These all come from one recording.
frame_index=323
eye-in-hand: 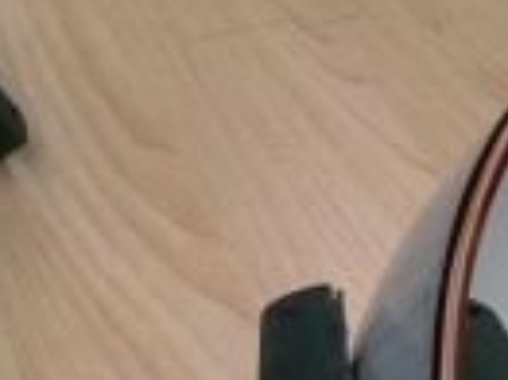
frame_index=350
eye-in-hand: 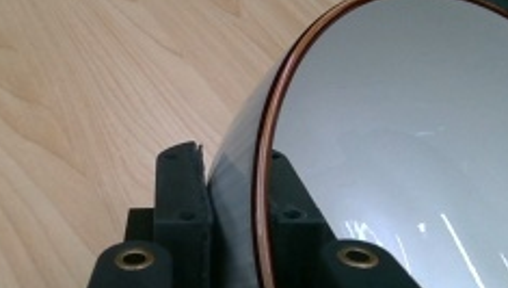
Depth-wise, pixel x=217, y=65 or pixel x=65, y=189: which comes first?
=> Pixel x=65, y=189.
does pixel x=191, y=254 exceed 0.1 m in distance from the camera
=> No.
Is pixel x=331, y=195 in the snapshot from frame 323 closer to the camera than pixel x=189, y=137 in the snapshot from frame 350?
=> No.
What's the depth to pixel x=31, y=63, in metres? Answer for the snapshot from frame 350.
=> 0.280 m.
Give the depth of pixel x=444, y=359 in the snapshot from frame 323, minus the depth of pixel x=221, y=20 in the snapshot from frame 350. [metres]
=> -0.274 m.
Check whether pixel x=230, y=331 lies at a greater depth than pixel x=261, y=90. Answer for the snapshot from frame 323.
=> No.
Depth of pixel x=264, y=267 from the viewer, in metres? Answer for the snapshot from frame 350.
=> 0.069 m.
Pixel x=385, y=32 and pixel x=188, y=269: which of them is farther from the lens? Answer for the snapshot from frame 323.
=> Pixel x=385, y=32.
